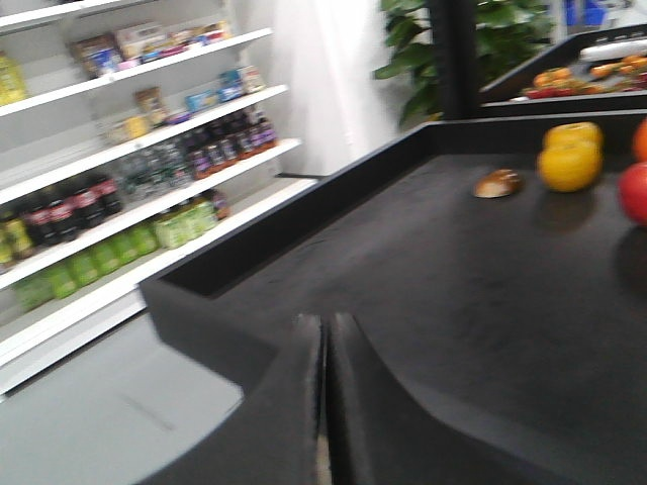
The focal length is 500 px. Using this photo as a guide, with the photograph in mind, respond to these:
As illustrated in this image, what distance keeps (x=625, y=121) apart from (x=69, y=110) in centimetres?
232.8

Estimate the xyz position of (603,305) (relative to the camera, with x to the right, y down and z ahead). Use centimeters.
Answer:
(29.4, 8.2, 52.6)

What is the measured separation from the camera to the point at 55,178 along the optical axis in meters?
2.12

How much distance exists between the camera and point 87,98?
7.976 ft

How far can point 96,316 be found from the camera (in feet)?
7.23

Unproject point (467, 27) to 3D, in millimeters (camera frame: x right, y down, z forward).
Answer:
(304, -413, 1043)

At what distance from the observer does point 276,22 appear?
2.78 metres

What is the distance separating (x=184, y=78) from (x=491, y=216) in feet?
7.68

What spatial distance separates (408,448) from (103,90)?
2715mm

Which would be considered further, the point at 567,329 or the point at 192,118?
the point at 192,118

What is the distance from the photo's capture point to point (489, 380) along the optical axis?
0.47 metres

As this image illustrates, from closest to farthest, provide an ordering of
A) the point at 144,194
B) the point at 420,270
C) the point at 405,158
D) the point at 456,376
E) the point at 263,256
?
the point at 456,376 < the point at 420,270 < the point at 263,256 < the point at 405,158 < the point at 144,194

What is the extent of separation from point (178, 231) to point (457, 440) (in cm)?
253.6

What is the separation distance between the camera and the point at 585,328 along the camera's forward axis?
501mm

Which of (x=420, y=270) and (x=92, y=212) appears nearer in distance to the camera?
(x=420, y=270)

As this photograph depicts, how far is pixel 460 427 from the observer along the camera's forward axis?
345 millimetres

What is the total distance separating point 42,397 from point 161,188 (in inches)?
42.84

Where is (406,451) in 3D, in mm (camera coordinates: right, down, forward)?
(11, 29, 66)

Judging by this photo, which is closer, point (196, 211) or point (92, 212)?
point (92, 212)

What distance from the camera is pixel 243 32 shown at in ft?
9.79

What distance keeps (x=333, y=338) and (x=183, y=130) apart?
247.1 centimetres

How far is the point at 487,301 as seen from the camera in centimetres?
58.1

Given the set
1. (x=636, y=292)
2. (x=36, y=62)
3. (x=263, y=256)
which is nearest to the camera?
(x=636, y=292)
